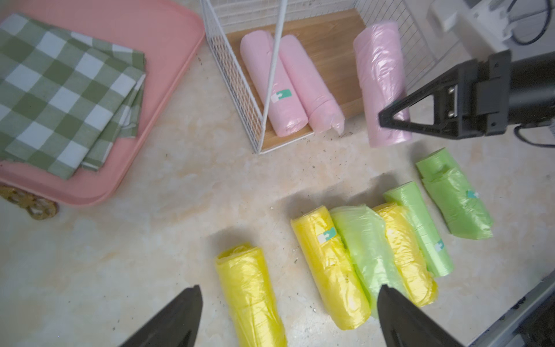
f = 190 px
[request] What vertical correction in the tool frame aligns the tool tip with the pink roll at x=378, y=54?
[reply] Up 11.1 cm.
[request] Please estimate the fingertips' distance from the green roll at x=469, y=221.
[reply] 35.1 cm.
[request] What's the remaining forward stroke to the pink roll at x=378, y=54?
[reply] 19.4 cm.
[request] Along the approach direction, how far is the yellow roll at x=342, y=292 past the fingertips?
[reply] 8.7 cm.
[request] What is the lateral distance, with direction, from the gripper tips to the yellow roll at x=342, y=292?
[reply] Right 6.7 cm.
[request] In the left-right direction, how far is the pink roll at x=378, y=54 from the fingers?
[reply] Right 10.6 cm.
